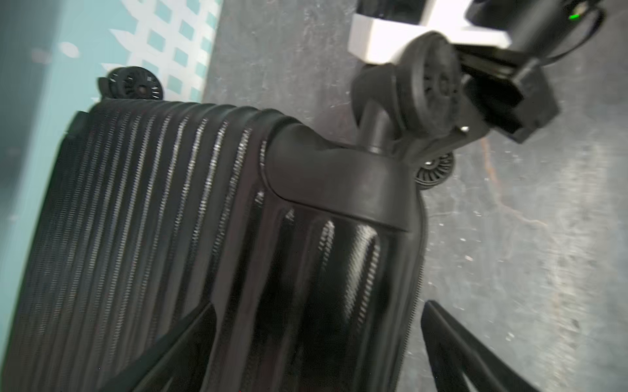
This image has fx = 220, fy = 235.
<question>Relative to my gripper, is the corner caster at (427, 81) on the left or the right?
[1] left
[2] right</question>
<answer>2</answer>
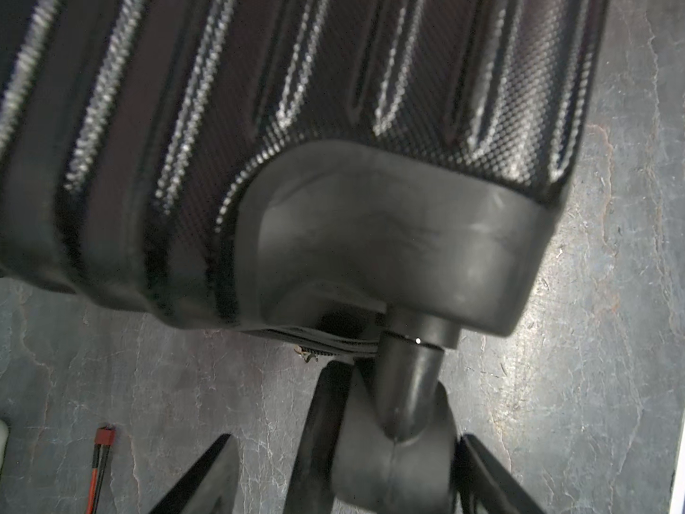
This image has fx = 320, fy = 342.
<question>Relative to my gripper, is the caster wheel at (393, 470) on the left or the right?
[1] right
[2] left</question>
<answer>1</answer>
